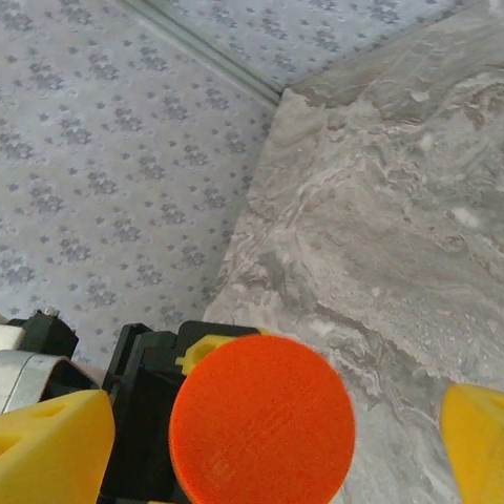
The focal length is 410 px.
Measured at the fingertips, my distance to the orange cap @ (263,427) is 1.2 centimetres.
